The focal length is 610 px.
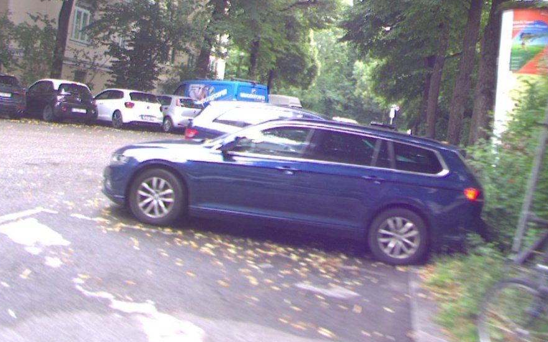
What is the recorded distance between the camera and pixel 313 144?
23.0ft

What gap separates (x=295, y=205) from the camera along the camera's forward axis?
22.9 feet

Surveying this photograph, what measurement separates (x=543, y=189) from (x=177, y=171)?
4271 millimetres

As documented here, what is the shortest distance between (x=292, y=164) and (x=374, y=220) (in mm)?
1165

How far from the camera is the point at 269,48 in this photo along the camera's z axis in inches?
1797

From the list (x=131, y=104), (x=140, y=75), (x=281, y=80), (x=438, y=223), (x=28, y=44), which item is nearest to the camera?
(x=438, y=223)

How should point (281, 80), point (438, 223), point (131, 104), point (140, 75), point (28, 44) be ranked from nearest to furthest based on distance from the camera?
point (438, 223), point (131, 104), point (28, 44), point (140, 75), point (281, 80)

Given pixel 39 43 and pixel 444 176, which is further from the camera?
pixel 39 43

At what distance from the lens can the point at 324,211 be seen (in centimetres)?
689

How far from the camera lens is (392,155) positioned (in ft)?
22.7

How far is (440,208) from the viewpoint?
6743mm

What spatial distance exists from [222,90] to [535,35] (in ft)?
55.7

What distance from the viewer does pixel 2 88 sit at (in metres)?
19.1

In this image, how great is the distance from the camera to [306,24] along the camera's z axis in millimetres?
45105

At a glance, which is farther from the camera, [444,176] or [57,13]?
[57,13]

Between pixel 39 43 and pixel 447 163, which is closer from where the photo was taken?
pixel 447 163

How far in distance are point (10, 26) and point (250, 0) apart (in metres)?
12.2

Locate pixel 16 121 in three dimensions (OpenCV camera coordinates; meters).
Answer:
(-7.44, -1.42, 18.53)

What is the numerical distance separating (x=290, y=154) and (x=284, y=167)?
1.66 metres

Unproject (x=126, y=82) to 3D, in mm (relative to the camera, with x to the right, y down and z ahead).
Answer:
(-6453, -3799, 27532)

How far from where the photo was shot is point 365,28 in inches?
1423

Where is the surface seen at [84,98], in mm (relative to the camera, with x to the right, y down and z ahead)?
(-6427, -2417, 21464)

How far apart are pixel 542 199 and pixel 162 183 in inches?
168
